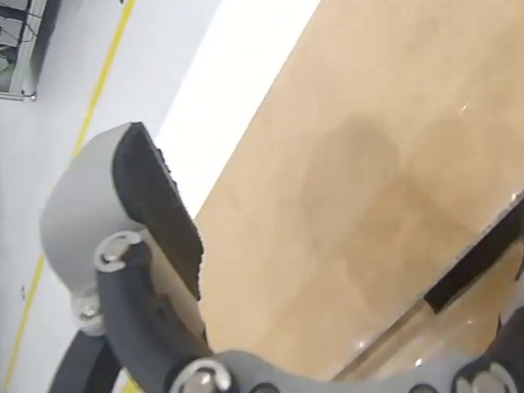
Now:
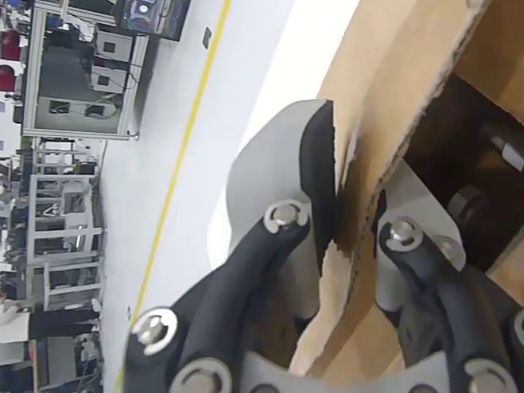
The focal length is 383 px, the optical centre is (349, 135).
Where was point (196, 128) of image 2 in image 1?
[106, 92]
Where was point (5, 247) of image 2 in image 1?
out of view
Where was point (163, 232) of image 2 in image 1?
hidden
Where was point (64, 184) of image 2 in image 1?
out of view
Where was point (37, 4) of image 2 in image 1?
out of view
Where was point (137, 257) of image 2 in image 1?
[34, 232]
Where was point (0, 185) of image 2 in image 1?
out of view
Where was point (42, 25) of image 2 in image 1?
out of view
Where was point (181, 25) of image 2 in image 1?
out of view
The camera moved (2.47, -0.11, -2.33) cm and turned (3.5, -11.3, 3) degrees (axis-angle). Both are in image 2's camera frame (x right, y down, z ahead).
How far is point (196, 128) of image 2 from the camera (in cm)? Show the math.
Same point in image 1: (106, 92)
Lens distortion: too large to triangulate
Estimated depth ≈ 250.0 cm
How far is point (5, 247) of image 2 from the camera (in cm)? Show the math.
Same point in image 1: out of view, so can't triangulate
Estimated depth ≈ 438.1 cm
